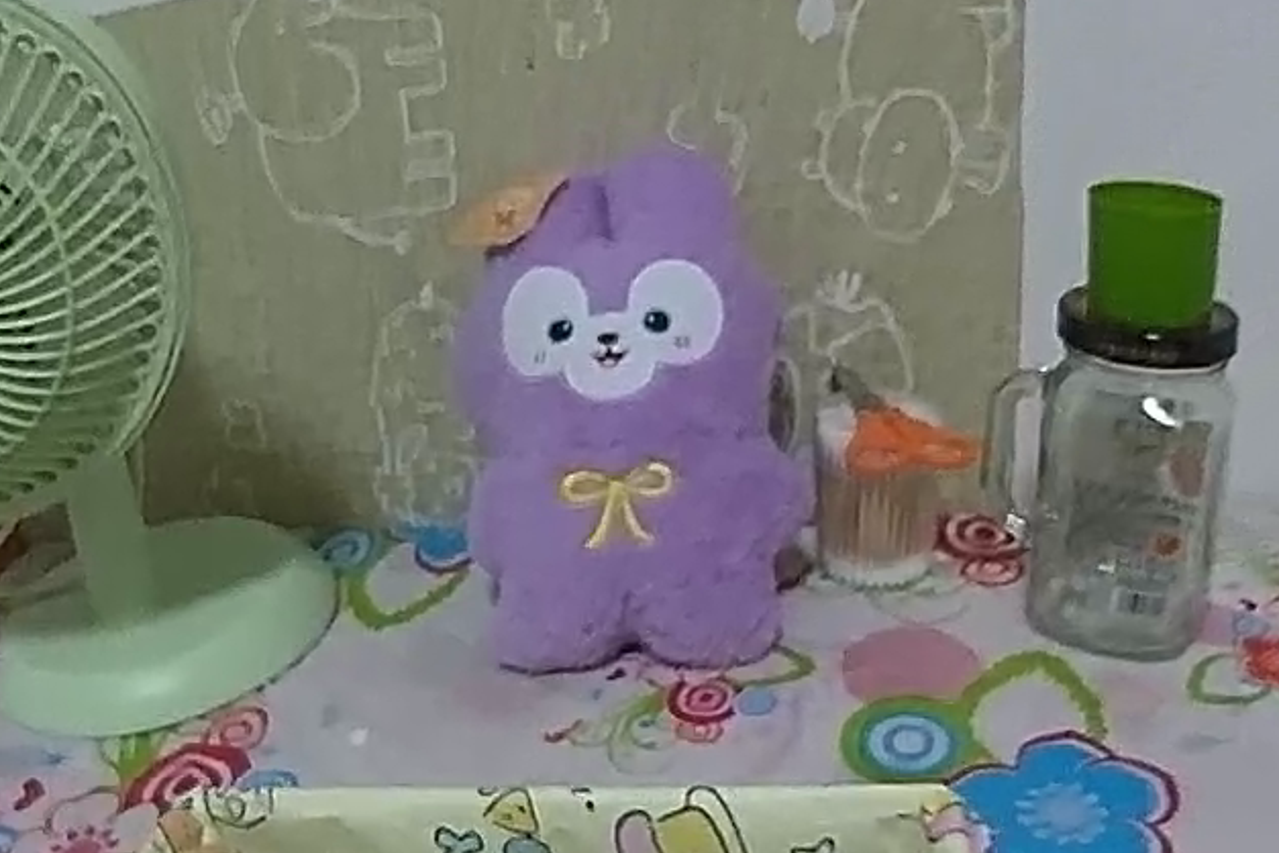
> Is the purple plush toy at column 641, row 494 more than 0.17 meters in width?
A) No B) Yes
A) No
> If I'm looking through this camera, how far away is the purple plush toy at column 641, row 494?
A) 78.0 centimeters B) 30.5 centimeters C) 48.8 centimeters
C) 48.8 centimeters
